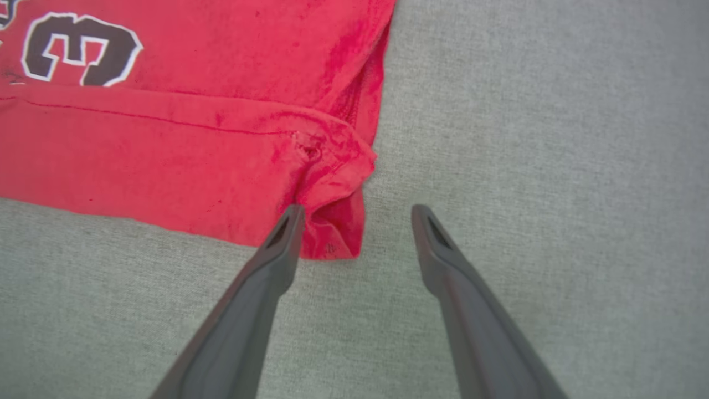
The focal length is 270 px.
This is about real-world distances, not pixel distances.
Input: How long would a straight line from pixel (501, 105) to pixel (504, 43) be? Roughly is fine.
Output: My estimate is 4 centimetres.
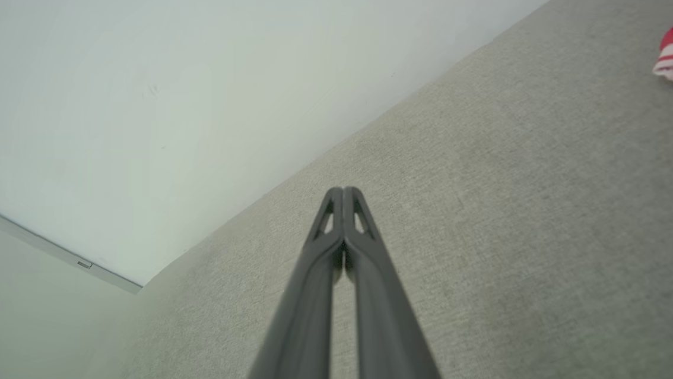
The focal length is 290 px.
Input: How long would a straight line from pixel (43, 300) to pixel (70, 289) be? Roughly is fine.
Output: My estimate is 7 centimetres.
